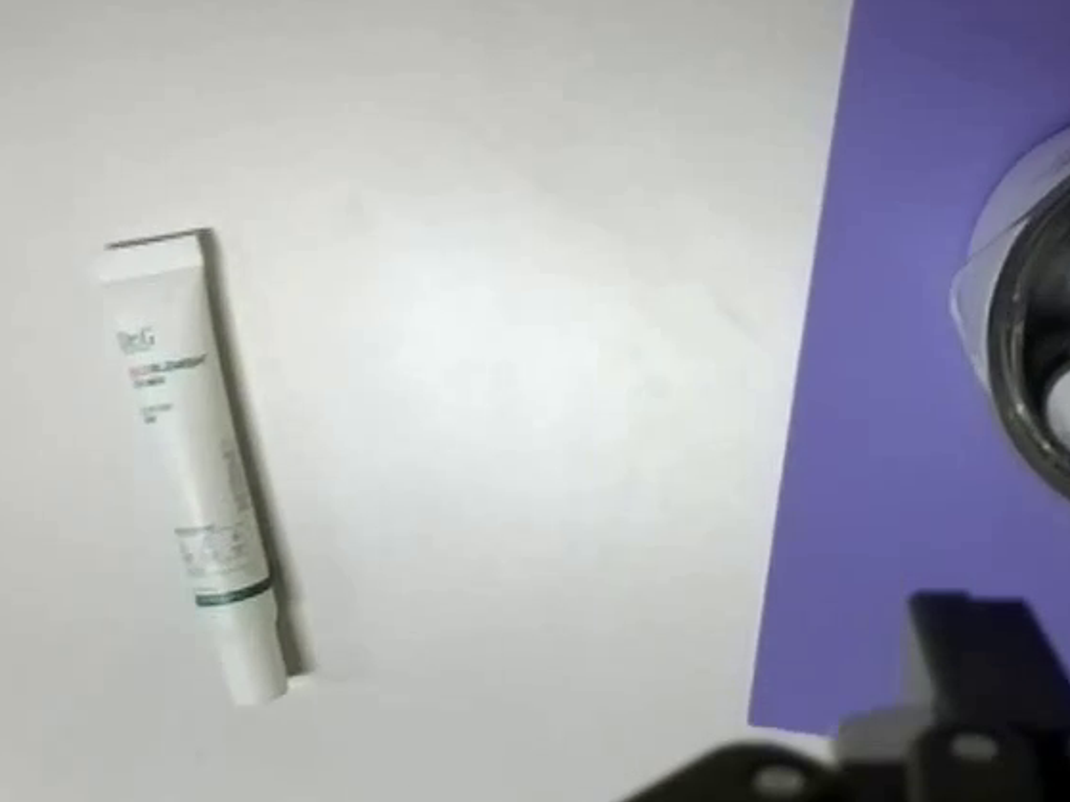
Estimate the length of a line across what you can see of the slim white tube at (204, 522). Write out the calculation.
True span ≈ 14.2 cm
Edges: (146, 242), (242, 703)
Span in pixels = √((242 − 146)² + (703 − 242)²) = 471 px
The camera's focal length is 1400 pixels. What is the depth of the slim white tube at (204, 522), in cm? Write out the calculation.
Distance from the camera = focal length × true span ÷ span in pixels = 1400 × 14.2 ÷ 471 = 42.2 cm
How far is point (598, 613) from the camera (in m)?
0.438
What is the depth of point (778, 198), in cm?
39.2
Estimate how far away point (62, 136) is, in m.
0.411
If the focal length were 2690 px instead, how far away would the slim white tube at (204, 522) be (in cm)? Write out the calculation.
Distance from the camera = focal length × true span ÷ span in pixels = 2690 × 14.2 ÷ 471 = 81.1 cm
